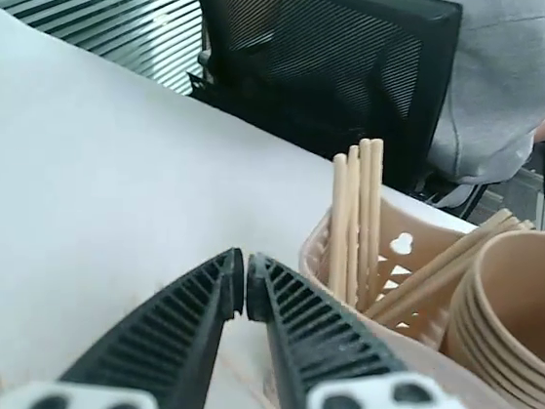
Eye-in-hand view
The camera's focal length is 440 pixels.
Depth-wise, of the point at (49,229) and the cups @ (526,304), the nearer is the cups @ (526,304).
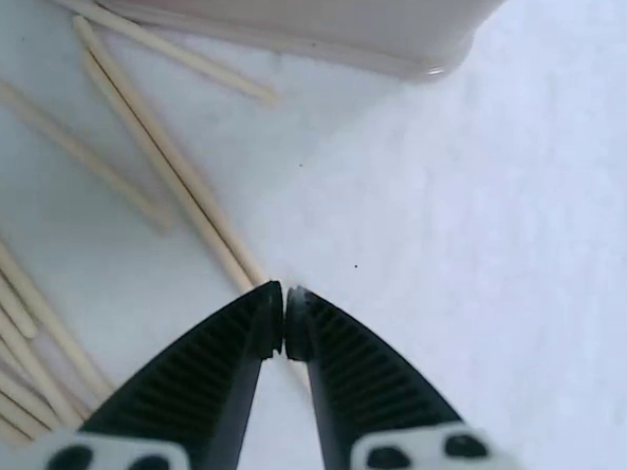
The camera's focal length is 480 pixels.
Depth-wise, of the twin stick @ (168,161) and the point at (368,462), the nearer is the point at (368,462).
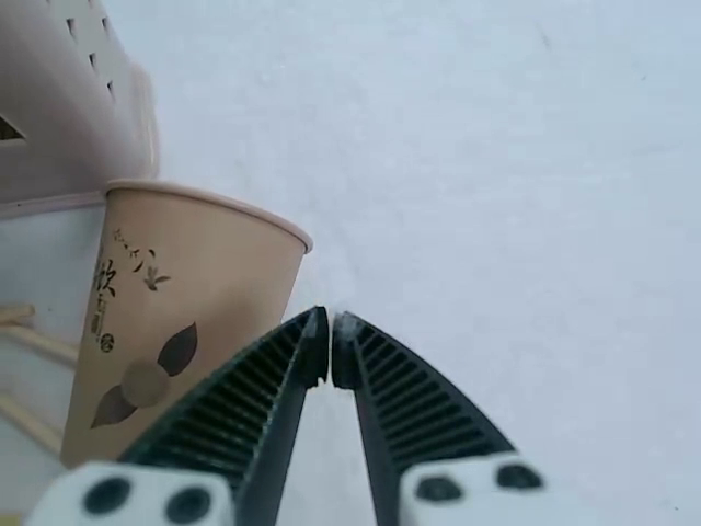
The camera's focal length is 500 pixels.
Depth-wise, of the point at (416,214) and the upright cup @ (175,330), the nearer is the upright cup @ (175,330).
